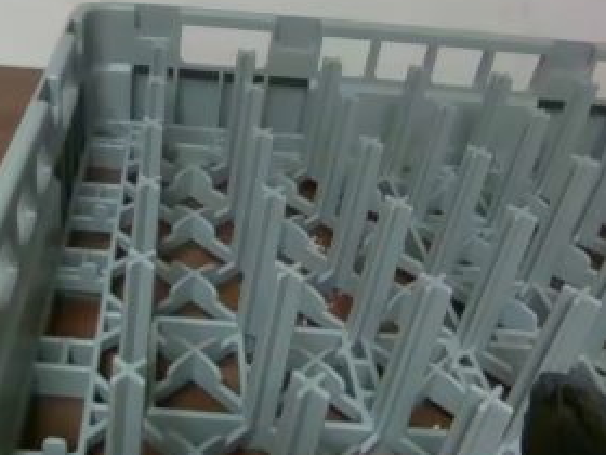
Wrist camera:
**Question:** Tell me the depth offset from point <221, 434> to point <373, 154>. (Unit: centimetres) Digits only.
**Answer:** 6.9

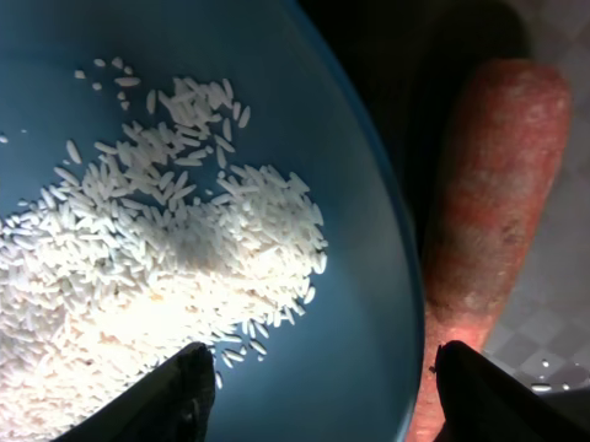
**Question:** Tell me the depth offset from point <433, 52> to point <30, 389>. (Unit: centimetres) Digits only.
**Answer:** 3.8

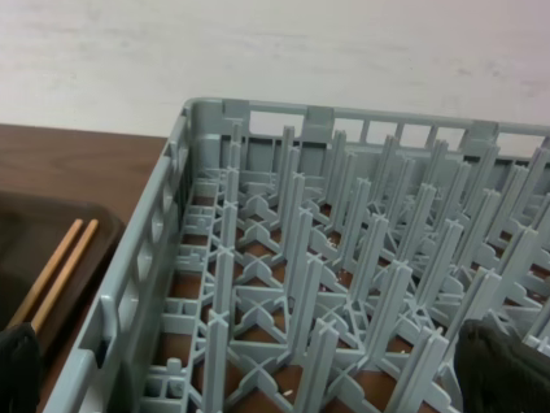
**Question:** Tell me the depth offset from point <147, 196> to point <11, 266>. (Unit: centimetres) Digits only.
**Answer:** 6.7

